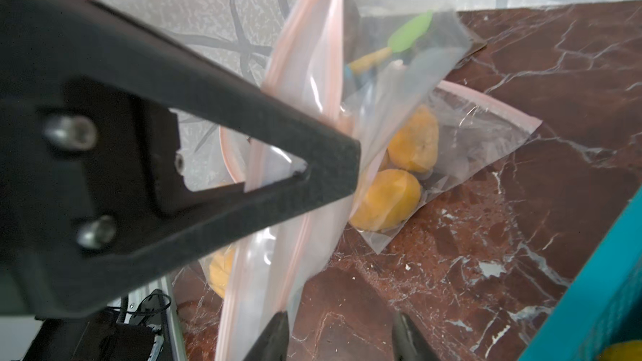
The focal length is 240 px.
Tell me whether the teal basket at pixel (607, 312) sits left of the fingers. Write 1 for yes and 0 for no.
0

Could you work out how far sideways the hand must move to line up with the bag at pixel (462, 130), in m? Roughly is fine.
Roughly 0.16 m to the right for the bag at pixel (462, 130).

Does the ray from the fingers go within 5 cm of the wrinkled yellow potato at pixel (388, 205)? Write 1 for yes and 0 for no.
0

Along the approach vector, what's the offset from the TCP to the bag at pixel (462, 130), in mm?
252 mm more.

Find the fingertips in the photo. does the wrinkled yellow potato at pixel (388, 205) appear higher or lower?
In the photo, the wrinkled yellow potato at pixel (388, 205) appears higher than the fingertips.

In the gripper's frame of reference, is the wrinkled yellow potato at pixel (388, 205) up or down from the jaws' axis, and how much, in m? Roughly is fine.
The TCP, moving up or down in the gripper's frame to center on the wrinkled yellow potato at pixel (388, 205), needs to go 0.05 m down.

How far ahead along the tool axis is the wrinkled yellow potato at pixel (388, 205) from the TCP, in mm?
About 160 mm, forward only.

